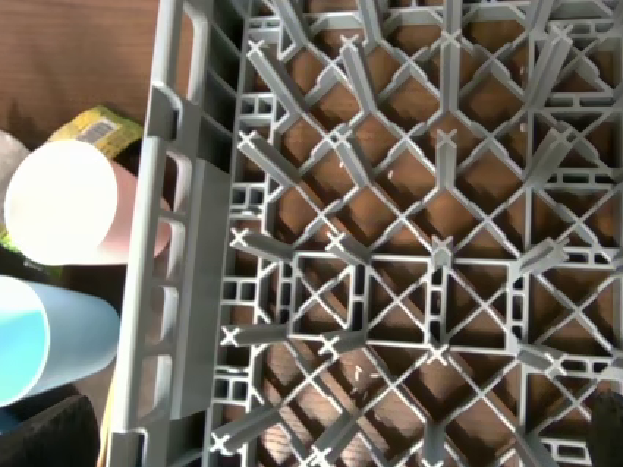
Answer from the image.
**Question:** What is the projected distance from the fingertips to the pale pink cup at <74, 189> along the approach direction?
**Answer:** roughly 202mm

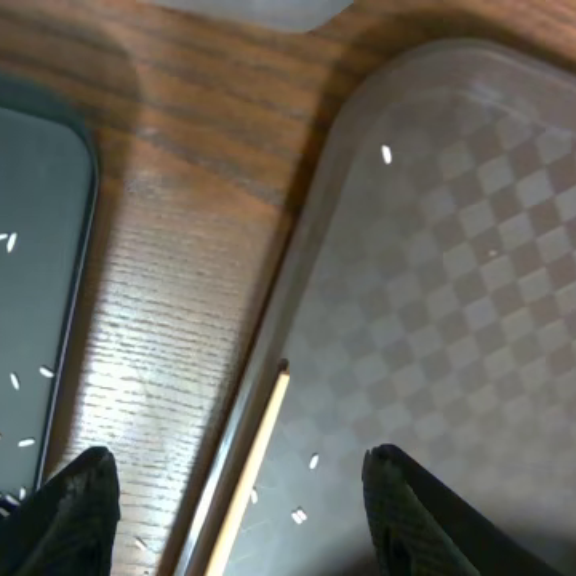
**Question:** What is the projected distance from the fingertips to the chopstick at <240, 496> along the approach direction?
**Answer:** roughly 91mm

